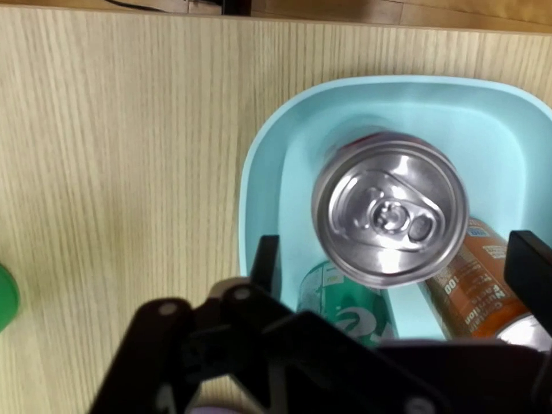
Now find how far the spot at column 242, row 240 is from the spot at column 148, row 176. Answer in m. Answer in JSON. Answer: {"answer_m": 0.074}
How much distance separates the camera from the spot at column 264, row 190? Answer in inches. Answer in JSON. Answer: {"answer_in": 9.6}
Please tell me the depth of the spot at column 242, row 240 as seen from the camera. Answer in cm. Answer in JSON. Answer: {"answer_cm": 23.7}
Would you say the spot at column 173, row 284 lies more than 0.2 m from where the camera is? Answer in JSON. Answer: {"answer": true}
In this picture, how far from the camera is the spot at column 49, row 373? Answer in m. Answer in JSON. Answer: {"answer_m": 0.315}
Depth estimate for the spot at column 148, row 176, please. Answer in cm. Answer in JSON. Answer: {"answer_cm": 26.3}
